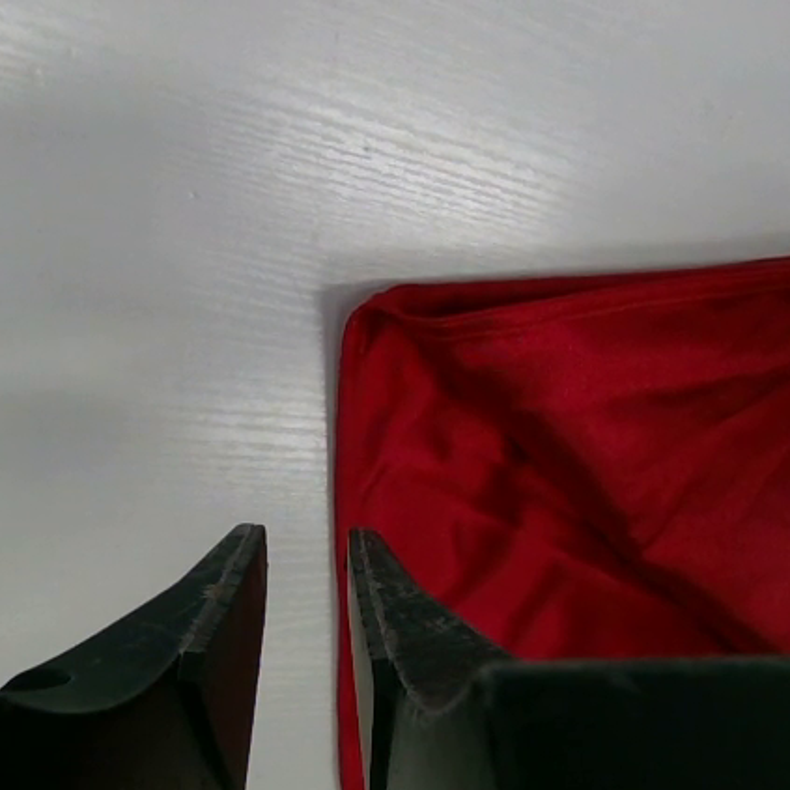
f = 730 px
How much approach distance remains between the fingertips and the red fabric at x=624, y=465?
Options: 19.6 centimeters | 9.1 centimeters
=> 9.1 centimeters
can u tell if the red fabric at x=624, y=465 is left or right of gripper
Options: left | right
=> right
